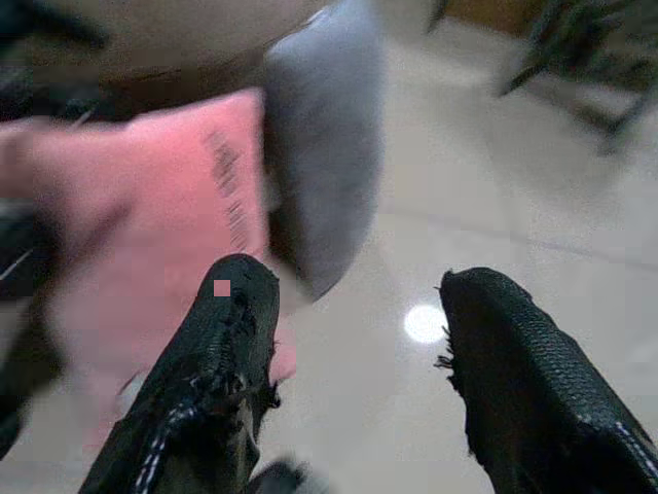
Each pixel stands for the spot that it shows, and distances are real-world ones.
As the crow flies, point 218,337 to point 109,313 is 38 cm.
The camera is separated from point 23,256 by 36 cm.
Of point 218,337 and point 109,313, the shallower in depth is point 218,337.
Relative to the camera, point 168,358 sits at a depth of 6 cm.
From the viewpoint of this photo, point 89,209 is 35 cm away.
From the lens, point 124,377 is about 43 cm away.
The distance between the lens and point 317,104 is 47 cm.
